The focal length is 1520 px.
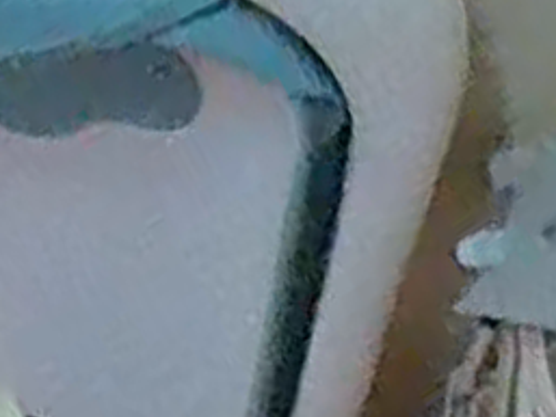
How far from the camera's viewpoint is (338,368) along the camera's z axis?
0.985 metres

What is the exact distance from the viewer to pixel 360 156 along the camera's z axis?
35.51 inches

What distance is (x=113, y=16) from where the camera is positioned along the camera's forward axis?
0.795m

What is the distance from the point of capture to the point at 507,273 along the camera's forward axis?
0.881 metres

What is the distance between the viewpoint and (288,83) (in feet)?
2.847

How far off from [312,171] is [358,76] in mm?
74

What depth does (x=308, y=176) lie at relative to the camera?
3.005 feet

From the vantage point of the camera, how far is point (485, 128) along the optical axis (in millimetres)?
903

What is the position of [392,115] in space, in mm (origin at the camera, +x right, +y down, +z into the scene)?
(66, -54, 885)

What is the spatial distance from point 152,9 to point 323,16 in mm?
96

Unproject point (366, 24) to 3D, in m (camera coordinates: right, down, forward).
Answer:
(0.048, -0.101, 0.838)

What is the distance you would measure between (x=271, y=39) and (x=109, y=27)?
0.095 meters

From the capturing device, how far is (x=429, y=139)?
898 millimetres

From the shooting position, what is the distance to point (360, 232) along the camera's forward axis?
3.067ft

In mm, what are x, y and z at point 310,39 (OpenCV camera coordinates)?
(18, -93, 845)
